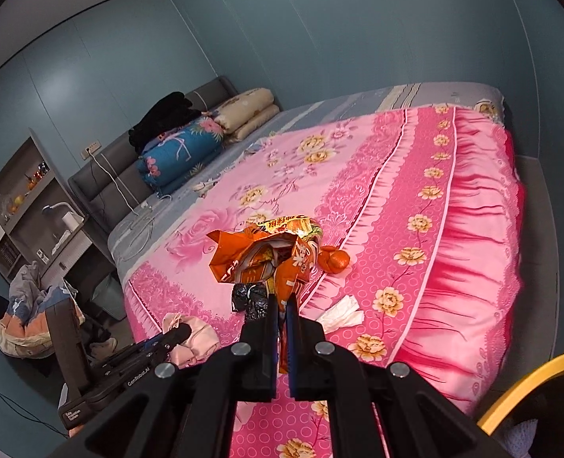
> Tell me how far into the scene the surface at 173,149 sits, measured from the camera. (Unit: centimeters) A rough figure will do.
144
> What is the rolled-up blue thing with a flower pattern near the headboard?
It looks like a rolled-up blanket or piece of bedding.
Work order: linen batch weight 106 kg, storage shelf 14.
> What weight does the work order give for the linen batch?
106 kg
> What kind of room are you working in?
A bedroom
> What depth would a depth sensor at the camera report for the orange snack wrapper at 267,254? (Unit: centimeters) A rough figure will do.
14
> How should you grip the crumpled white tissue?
Gently, with a light pinch
